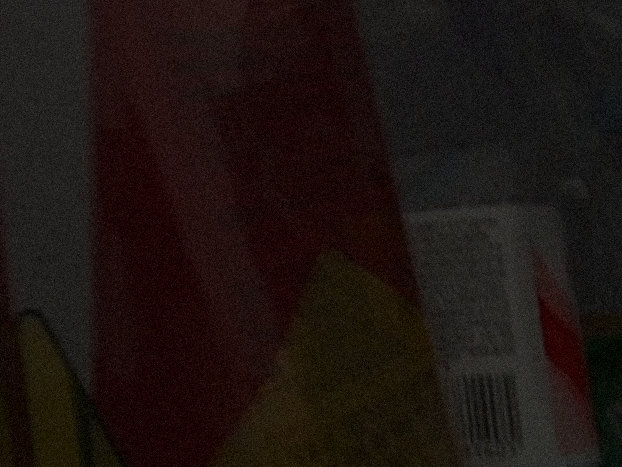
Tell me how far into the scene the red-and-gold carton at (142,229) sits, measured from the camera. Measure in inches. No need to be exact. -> 3 inches.
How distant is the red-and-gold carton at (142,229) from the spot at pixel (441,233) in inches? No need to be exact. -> 4 inches.
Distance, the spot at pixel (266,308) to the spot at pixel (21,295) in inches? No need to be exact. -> 1 inch.
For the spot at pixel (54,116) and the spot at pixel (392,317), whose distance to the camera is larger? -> The spot at pixel (392,317).
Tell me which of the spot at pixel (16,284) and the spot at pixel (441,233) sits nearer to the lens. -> The spot at pixel (16,284).
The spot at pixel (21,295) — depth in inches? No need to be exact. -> 3 inches.
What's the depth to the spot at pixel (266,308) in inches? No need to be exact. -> 4 inches.
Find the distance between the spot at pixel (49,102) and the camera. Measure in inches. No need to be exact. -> 3 inches.
